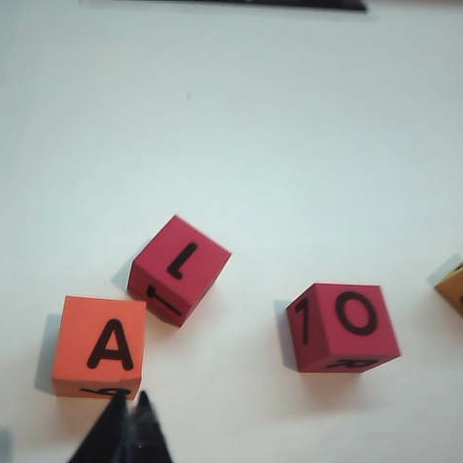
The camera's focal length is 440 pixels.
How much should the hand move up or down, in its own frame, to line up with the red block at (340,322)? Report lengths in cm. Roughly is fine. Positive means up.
-12

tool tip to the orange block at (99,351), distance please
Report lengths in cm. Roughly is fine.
17

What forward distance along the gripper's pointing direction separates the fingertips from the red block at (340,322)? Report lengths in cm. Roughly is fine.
17

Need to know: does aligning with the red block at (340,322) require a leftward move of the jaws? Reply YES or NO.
NO

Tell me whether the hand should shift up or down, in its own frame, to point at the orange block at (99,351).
down

